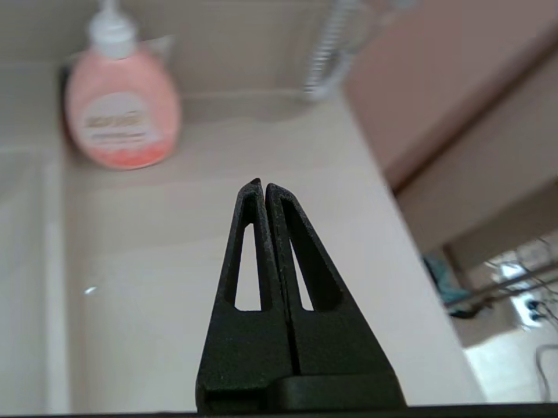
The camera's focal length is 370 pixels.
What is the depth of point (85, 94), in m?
0.316
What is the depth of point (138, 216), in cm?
38.7
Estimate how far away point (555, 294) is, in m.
1.468
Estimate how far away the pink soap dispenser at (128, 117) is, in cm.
35.9
